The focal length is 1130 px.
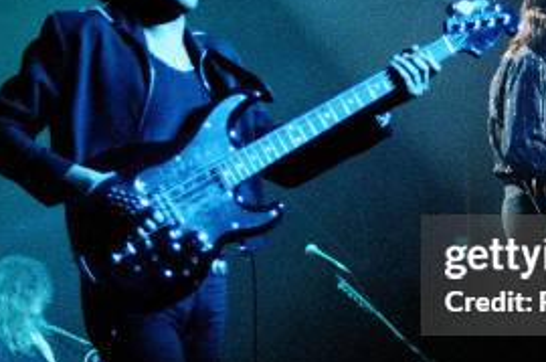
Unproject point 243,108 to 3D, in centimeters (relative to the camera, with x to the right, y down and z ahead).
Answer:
(-8, -21, 328)

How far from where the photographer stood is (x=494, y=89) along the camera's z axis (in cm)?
462

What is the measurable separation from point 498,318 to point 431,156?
133 cm

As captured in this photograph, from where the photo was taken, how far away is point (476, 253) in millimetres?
6479

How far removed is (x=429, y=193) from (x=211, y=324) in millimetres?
4188

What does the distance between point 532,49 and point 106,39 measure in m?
2.10

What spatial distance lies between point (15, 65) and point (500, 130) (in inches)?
140

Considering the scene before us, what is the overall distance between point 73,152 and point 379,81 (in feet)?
3.34

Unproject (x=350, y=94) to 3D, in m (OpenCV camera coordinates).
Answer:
(0.24, -0.27, 3.54)

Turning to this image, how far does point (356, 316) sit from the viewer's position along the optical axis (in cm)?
708

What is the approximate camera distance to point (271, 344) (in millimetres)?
7131

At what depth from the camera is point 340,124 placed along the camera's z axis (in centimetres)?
352

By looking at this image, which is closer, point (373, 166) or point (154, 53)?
point (154, 53)

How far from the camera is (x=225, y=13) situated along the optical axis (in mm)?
6994

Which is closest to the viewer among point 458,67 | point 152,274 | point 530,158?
point 152,274

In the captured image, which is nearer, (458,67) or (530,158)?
(530,158)

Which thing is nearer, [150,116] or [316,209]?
[150,116]

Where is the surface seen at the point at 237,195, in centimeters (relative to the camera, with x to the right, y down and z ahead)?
(-10, 4, 317)

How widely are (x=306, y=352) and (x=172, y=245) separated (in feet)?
13.9

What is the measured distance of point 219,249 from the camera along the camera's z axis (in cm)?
307

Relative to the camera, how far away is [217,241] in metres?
3.06

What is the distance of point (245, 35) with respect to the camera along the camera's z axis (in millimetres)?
7085

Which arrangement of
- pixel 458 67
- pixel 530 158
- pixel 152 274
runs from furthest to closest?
1. pixel 458 67
2. pixel 530 158
3. pixel 152 274
